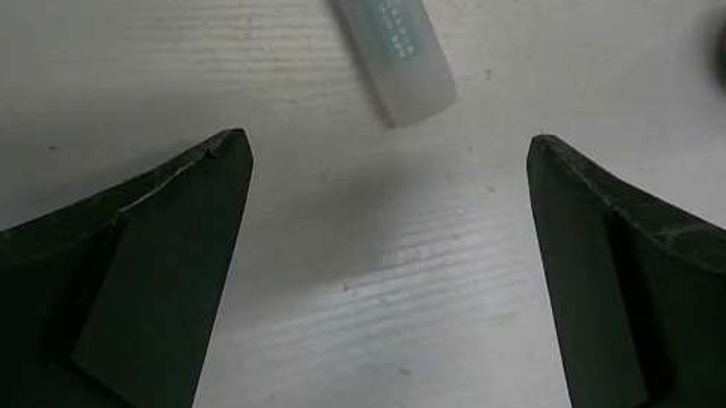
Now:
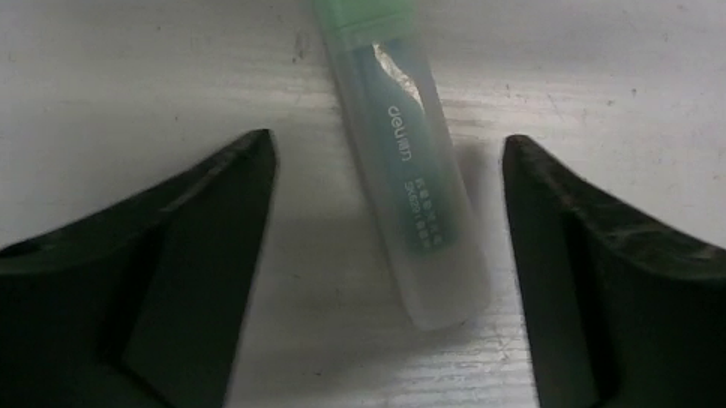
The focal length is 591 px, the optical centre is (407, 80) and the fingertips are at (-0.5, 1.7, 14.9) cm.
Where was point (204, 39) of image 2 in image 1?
out of view
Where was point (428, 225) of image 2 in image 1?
[401, 38]
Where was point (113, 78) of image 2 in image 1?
out of view
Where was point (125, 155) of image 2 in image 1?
[122, 12]
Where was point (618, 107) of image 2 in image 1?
out of view
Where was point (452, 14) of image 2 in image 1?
out of view
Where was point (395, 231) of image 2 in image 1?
[373, 52]
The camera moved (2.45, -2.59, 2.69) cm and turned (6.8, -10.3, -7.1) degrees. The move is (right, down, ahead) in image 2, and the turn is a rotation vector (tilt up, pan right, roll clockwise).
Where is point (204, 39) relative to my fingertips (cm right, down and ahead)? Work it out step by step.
In image 1: out of view, so can't triangulate
Estimated depth ≈ 15.6 cm
Right of the camera = (x - centre x) × depth / focal length = (204 - 407) × 15.6 / 591 = -5.4 cm
Down from the camera = (y - centre y) × depth / focal length = (39 - 80) × 15.6 / 591 = -1.1 cm
From the fingertips = (right, down, depth) - fingertips = (-5.4, -1.1, 15.6) - (-0.5, 1.7, 14.9) = (-4.9, -2.8, 0.7) cm
Between the fingers? no
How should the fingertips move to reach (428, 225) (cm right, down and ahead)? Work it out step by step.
In image 1: (401, 38)
Lens distortion: small
Corrected for the turn = (401, 38) rotated by (-6.8, 10.3, 7.1) degrees = (509, 114)
Disparity in y = 114 - 225 = -111 px
Pixels from centre = 114 - 80 = 34 px
Depth = (focal length × move down - pixels from centre × move ahead) / disparity = (591 × (-2.59) - 34 × 2.69) / (-111) = (-1530.69 - 91.46) / (-111) = -1622.15 / (-111) = 14.6 cm
Right of the camera = (x - centre x) × depth / focal length = (428 - 407) × 14.6 / 591 = 0.5 cm
Down from the camera = (y - centre y) × depth / focal length = (225 - 80) × 14.6 / 591 = 3.6 cm
From the fingertips = (right, down, depth) - fingertips = (0.5, 3.6, 14.6) - (-0.5, 1.7, 14.9) = (1.0, 1.9, -0.3) cm
Between the fingers? yes
